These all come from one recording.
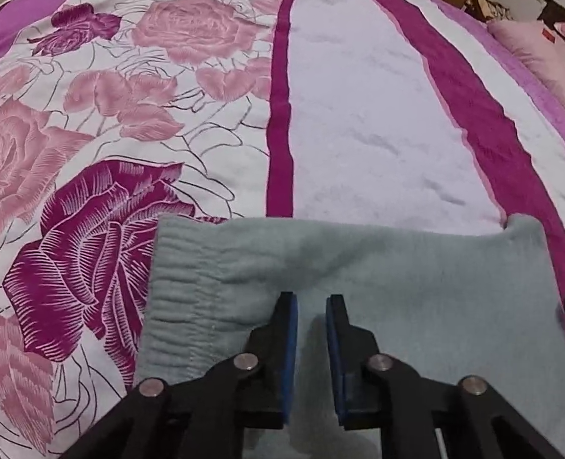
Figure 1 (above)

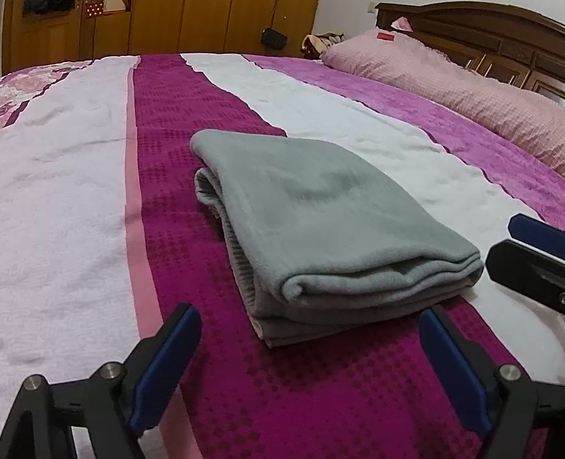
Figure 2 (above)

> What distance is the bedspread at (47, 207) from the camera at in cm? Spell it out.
Eighteen centimetres.
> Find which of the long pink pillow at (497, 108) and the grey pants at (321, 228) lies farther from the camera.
The long pink pillow.
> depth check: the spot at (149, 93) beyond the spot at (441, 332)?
Yes.
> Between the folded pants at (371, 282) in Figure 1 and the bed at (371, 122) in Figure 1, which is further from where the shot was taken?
The bed.
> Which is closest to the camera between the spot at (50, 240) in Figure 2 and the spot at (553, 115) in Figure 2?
The spot at (50, 240) in Figure 2.
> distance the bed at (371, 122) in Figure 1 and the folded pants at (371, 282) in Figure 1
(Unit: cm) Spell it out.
Fourteen centimetres.
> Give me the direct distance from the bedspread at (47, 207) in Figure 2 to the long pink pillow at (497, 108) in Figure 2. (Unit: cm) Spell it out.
One hundred two centimetres.
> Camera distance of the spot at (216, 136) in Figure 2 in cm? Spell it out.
Twenty-two centimetres.
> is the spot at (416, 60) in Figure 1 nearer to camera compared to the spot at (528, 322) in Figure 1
No.
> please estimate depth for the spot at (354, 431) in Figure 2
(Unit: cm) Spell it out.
Ten centimetres.
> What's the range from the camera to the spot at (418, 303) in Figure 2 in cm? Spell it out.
Fifteen centimetres.
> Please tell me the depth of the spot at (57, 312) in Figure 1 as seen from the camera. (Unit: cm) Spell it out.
Eleven centimetres.
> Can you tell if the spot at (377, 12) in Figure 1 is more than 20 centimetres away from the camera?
Yes.
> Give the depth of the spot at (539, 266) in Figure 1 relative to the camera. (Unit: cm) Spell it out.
Twenty centimetres.
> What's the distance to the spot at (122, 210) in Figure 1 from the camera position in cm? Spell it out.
Fourteen centimetres.
